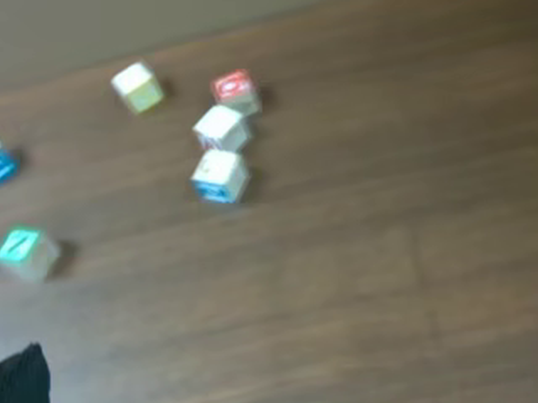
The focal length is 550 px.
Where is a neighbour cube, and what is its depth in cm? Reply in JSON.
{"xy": [221, 177], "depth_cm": 43.4}
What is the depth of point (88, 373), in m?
0.39
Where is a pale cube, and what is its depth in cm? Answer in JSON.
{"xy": [221, 130], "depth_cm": 46.2}
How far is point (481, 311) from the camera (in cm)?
36.5
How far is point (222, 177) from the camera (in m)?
0.43
